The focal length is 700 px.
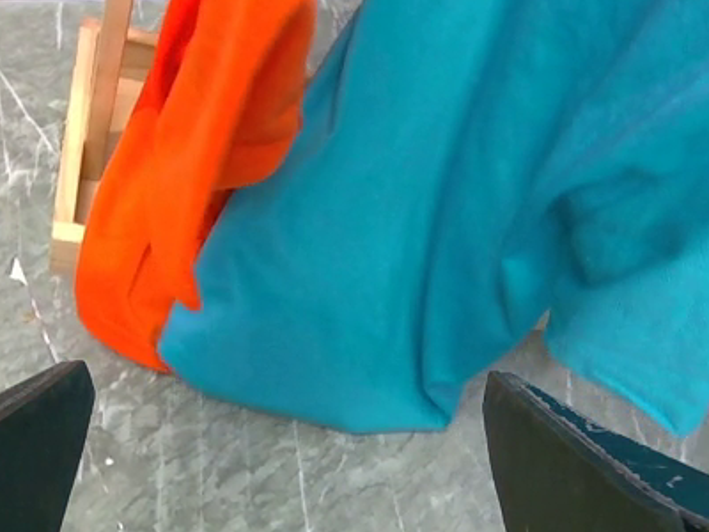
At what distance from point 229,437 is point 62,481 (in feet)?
1.27

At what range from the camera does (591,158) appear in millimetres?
372

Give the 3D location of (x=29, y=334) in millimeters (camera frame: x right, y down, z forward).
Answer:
(-235, 49, 486)

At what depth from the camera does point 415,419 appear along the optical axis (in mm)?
537

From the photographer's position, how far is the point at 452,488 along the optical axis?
1.832ft

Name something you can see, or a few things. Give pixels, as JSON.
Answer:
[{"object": "t-shirt", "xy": [513, 172]}]

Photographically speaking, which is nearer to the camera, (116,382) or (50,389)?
(50,389)

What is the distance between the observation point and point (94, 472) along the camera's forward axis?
453 mm

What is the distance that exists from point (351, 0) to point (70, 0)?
13.50 inches

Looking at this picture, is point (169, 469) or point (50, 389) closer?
point (50, 389)

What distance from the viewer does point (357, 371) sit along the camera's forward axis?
0.51 metres

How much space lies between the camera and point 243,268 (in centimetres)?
48.1

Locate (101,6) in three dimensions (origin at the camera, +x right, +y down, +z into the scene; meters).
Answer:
(-0.254, -0.261, 0.693)

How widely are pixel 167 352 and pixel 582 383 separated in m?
0.41

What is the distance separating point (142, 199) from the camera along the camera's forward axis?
480 mm

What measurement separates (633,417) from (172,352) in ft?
1.49

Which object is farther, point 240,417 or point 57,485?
point 240,417

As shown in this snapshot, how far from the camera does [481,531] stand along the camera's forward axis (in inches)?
21.58
